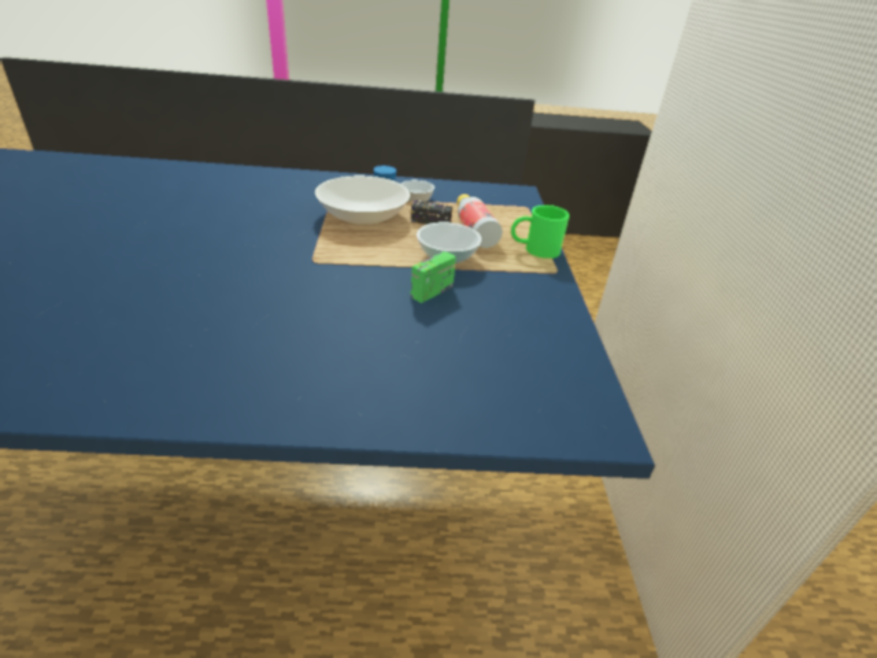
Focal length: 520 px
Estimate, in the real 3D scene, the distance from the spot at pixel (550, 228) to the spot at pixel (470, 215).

~15.5 cm.

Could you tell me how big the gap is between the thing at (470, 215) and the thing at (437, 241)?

~1.0 cm.

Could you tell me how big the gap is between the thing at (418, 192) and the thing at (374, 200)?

~3.9 cm.

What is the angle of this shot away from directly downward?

~55 degrees.

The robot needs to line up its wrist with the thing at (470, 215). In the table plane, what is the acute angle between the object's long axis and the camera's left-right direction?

~75 degrees.

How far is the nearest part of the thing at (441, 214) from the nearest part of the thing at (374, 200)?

~1.1 cm.

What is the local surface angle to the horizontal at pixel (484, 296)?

~0 degrees.

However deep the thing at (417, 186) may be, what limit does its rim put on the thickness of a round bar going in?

~7.0 cm.

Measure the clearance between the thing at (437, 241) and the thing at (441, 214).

~6.8 cm.

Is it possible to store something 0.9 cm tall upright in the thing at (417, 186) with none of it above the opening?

Yes.

